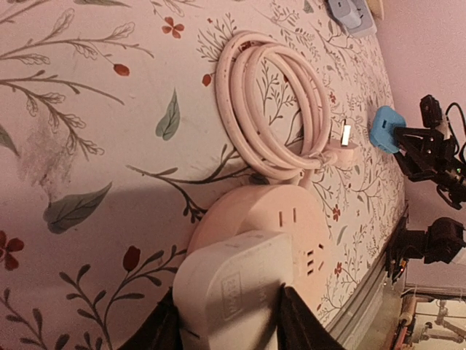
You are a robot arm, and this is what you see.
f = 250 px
- Which is horizontally closer to the image's right edge, the blue plug or the white adapter cube at (227, 284)?
- The blue plug
- If this photo were rotated a quarter turn clockwise, which part would the blue plug end up in, bottom or top?
- Bottom
- If a photographer sorted just the white adapter cube at (227, 284) and the blue plug into near and far layers, would the blue plug go in the foreground or the background?
- The background
